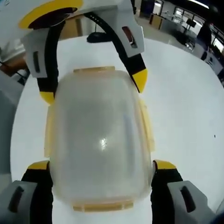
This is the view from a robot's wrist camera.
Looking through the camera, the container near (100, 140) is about 117 mm away.
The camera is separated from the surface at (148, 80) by 234 mm.
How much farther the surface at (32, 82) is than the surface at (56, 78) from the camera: 108 mm.
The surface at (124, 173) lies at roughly 99 mm from the camera.
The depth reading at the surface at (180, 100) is 220 mm.
